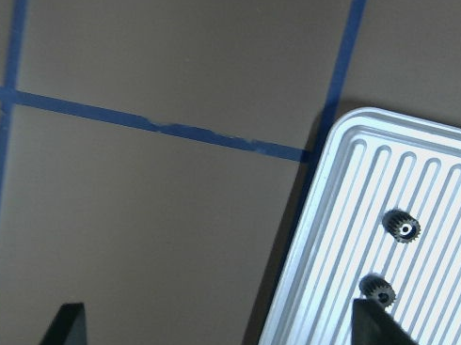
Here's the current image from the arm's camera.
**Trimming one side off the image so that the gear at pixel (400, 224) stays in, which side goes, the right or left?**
Left.

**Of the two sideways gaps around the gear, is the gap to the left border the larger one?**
Yes.

